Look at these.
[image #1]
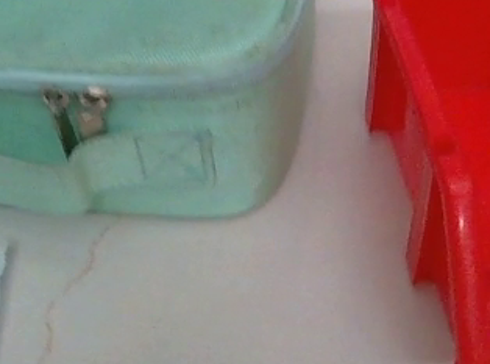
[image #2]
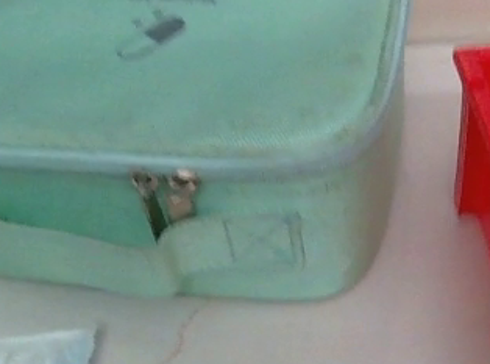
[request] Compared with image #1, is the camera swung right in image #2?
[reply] No
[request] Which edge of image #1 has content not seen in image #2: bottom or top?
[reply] Bottom
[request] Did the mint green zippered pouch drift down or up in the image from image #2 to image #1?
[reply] Up
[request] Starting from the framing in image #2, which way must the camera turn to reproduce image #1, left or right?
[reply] Right
